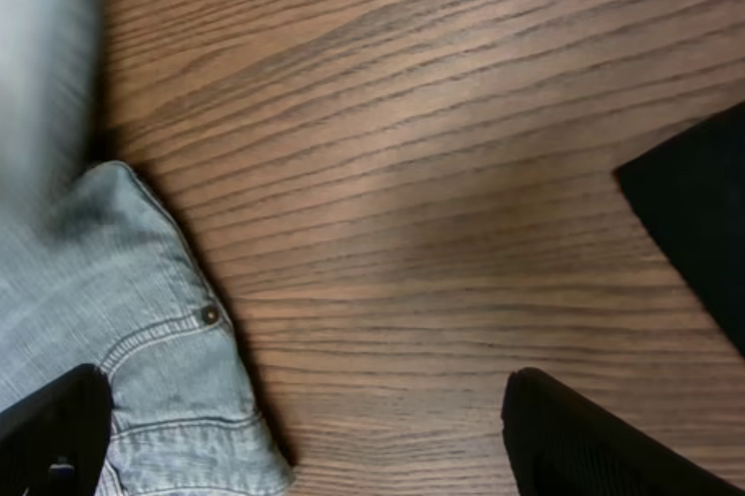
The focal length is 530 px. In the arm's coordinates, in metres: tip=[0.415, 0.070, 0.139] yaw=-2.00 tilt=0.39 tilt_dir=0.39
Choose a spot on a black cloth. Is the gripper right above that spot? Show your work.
Black cloth: pixel (724, 189)
Going straight down, the gripper lands at: (402, 230)
Offset right in the picture ≈ 0.117 m
Offset up in the picture ≈ 0.025 m
Picture right, in the arm's axes = (cos(yaw), sin(yaw)) = (cos(-2.00), sin(-2.00)) = (-0.416, -0.909)
Picture up, in the arm's axes = (-sin(yaw), cos(yaw)) = (0.909, -0.416)
Move = offset right * picture right + offset up * picture up = 0.117 * (-0.416, -0.909) + 0.025 * (0.909, -0.416) = (-0.026, -0.117) m
Target = tip + move = (0.415, 0.070) + (-0.026, -0.117) = (0.389, -0.047) m
Length of the move = sqrt((-0.026)^2 + (-0.117)^2) = 0.120 m
Lined up (within 0.02 m)? 0.120 >= 0.02, so no
